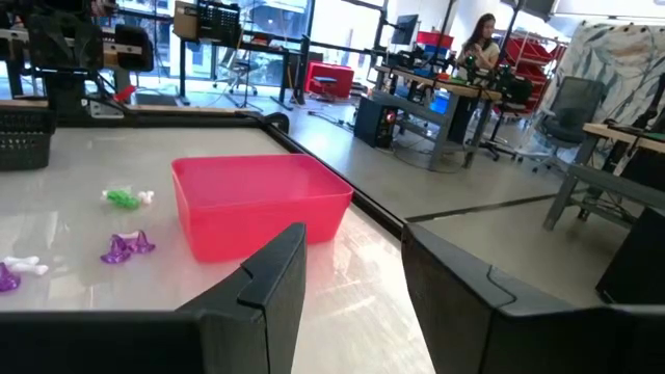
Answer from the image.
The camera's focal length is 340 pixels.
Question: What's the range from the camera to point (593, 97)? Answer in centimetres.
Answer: 314.4cm

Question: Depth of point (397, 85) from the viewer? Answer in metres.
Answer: 3.375m

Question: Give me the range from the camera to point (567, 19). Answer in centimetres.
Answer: 348.1cm

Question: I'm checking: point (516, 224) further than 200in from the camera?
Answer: no

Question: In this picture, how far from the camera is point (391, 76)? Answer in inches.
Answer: 127.1in

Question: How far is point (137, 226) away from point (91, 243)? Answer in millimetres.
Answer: 45mm

